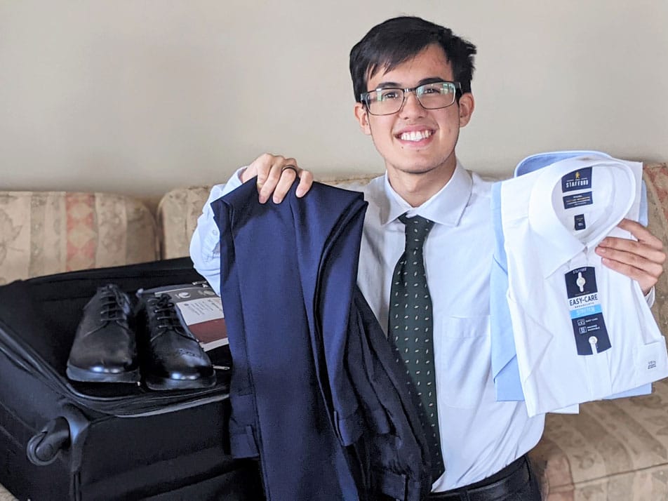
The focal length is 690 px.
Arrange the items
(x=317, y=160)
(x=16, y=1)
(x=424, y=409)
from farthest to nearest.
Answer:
1. (x=317, y=160)
2. (x=16, y=1)
3. (x=424, y=409)

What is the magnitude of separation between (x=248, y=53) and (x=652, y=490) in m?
1.51

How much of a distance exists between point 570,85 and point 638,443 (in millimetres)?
1192

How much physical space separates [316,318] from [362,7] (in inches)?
50.6

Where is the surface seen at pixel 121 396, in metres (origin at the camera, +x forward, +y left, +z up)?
(1.03, 0.32, -0.22)

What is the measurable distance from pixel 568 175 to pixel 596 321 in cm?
25

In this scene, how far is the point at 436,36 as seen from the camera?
1232 millimetres

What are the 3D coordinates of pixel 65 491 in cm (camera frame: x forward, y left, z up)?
(102, 40, -36)

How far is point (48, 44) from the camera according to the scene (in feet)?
5.95

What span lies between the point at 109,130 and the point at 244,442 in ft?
3.71

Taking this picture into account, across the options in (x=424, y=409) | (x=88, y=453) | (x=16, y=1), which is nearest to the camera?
(x=88, y=453)

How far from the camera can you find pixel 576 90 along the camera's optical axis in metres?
2.25

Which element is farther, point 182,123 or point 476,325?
point 182,123

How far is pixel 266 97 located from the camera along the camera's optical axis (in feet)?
6.67

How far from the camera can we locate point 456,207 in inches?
49.3

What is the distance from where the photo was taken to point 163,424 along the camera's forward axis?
42.1 inches

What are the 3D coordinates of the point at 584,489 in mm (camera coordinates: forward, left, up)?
(1431, -516, -492)

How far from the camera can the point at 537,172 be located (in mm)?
1116

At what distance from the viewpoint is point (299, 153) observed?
82.6 inches

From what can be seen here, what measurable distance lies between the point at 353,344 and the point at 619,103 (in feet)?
5.28

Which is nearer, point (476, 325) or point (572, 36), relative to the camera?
point (476, 325)

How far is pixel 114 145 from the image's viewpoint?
1931 millimetres

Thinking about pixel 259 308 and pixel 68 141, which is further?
pixel 68 141
